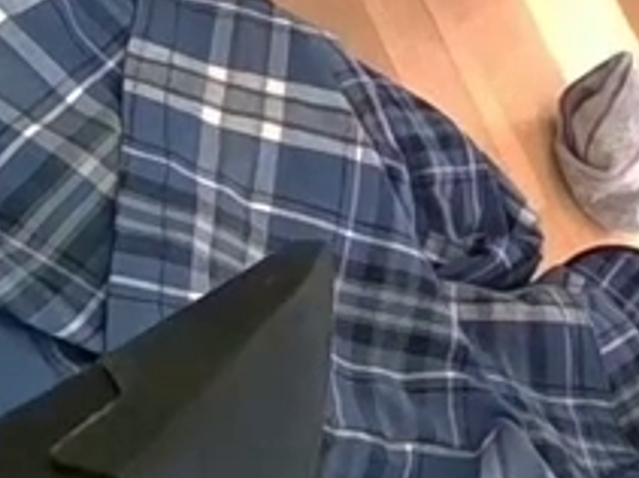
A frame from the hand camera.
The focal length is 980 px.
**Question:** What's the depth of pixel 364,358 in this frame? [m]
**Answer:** Depth: 0.266 meters.

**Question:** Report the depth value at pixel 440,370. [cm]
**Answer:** It's about 26.8 centimeters away.

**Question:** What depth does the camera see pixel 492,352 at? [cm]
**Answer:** The depth is 29.0 centimeters.

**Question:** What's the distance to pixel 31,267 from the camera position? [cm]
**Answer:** Estimated at 22.2 centimeters.

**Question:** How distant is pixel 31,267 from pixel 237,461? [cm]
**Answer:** 15.6 centimeters or so.

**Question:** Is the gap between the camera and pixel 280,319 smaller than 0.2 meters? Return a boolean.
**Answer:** True

